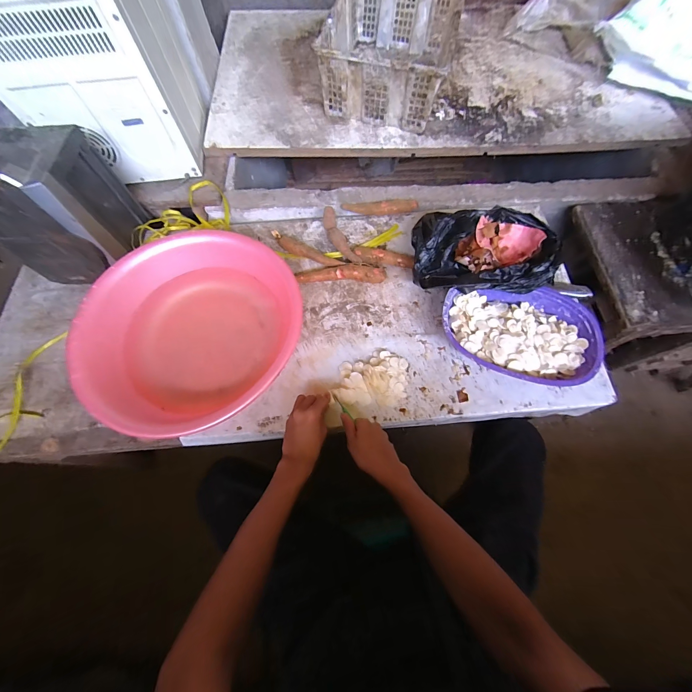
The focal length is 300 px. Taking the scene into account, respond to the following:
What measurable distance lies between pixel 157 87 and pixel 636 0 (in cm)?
132.1

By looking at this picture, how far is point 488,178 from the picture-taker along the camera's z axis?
1660mm

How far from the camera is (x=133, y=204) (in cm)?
74.3

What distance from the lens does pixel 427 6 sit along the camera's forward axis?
930 millimetres

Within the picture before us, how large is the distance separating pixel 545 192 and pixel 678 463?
1.23 meters

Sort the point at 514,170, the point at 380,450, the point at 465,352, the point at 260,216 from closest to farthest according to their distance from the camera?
the point at 380,450
the point at 465,352
the point at 260,216
the point at 514,170

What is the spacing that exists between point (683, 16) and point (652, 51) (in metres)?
0.08

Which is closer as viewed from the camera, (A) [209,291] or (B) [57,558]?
(A) [209,291]

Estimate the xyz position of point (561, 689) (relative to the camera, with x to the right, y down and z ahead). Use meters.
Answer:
(0.194, 0.310, 0.267)

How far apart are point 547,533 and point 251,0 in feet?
7.63

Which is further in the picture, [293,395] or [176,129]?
[176,129]

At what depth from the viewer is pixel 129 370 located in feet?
1.94

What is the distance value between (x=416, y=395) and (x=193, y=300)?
540 millimetres

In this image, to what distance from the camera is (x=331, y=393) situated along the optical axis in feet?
1.95

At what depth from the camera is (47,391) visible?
625mm

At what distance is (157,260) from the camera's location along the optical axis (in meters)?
0.63

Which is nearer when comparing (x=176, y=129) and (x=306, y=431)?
(x=306, y=431)

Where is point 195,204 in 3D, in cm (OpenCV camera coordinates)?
(-40.4, -38.1, 79.5)

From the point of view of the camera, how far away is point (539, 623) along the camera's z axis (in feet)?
0.99

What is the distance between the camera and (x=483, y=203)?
0.81 metres

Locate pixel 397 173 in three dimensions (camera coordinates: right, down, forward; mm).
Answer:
(279, -945, 1619)

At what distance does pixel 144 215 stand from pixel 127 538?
1.04m

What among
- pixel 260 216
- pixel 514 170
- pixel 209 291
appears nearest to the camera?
pixel 209 291
